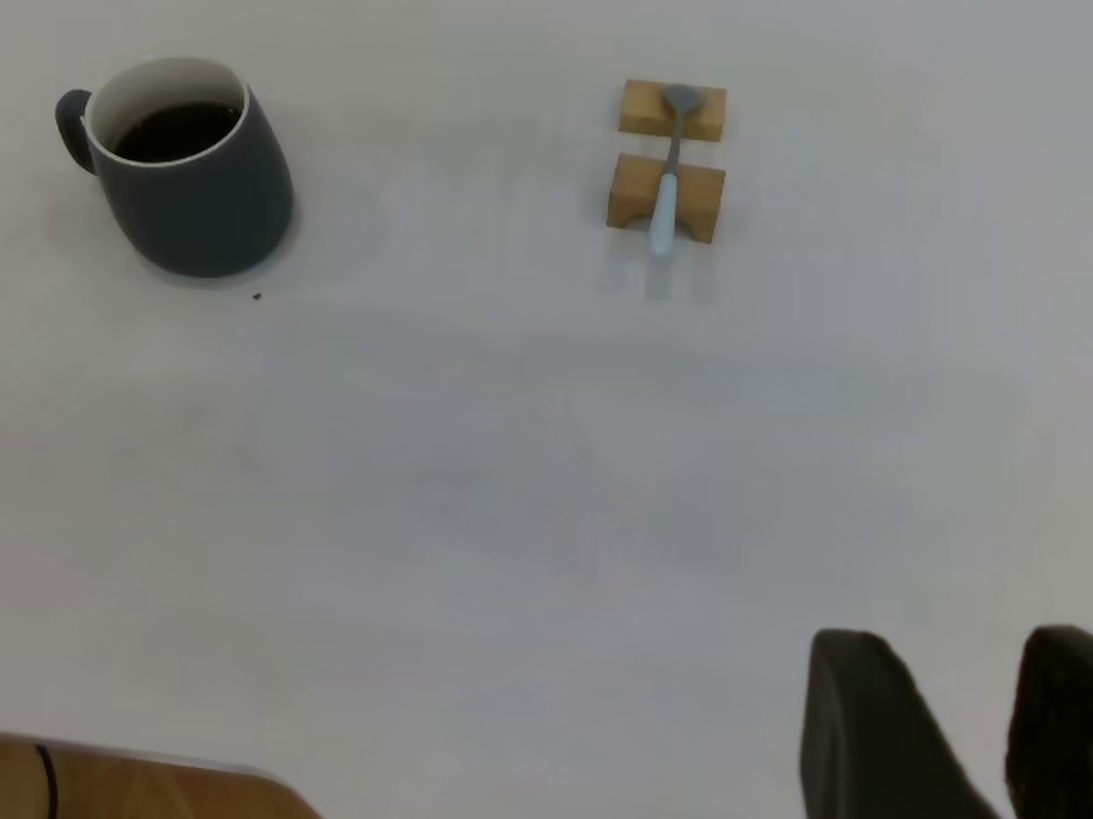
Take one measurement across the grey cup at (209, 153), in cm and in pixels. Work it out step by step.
True size: about 9.1 cm
Opposite edges: (109, 204), (269, 124)
Apparent size = sqrt((269 - 109)^2 + (204 - 124)^2) = 179 px
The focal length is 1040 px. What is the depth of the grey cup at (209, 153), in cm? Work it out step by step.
Distance = focal length * true size / apparent size = 1040 * 9.1 / 179 = 52.9 cm
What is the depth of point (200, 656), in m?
0.472
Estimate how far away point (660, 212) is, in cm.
55.6
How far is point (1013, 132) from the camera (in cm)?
63.5
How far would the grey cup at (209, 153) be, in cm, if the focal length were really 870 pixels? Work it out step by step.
Distance = focal length * true size / apparent size = 870 * 9.1 / 179 = 44.2 cm
